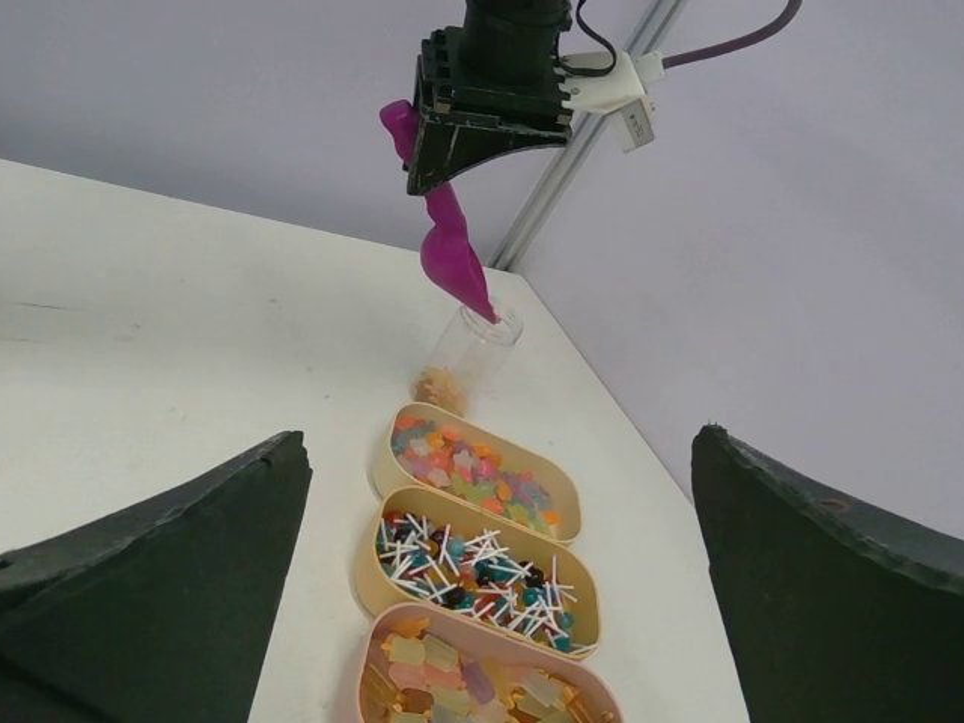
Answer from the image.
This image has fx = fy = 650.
Determine whether the magenta plastic scoop is within 0.59 m of the end-effector fingertips. (yes/no) Yes.
